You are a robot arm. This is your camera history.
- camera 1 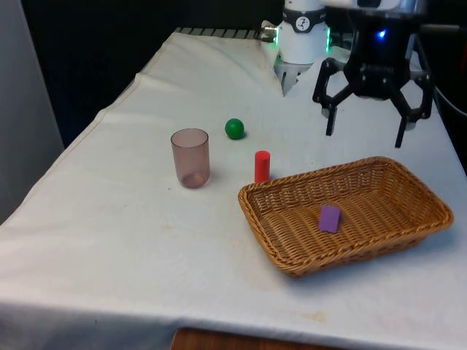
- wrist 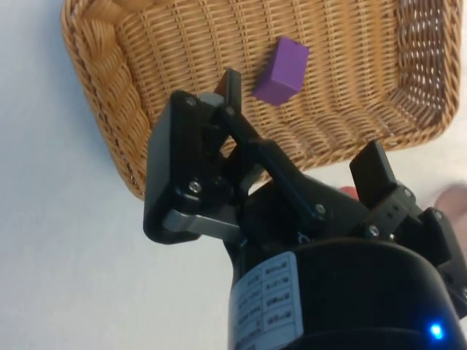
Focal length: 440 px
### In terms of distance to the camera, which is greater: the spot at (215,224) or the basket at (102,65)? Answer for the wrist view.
basket at (102,65)

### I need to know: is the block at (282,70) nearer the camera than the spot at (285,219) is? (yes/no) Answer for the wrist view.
no

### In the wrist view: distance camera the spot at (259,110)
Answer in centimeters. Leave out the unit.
43.1

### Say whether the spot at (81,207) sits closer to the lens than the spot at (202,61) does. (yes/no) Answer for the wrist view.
no

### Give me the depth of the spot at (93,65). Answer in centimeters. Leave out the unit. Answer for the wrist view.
34.3

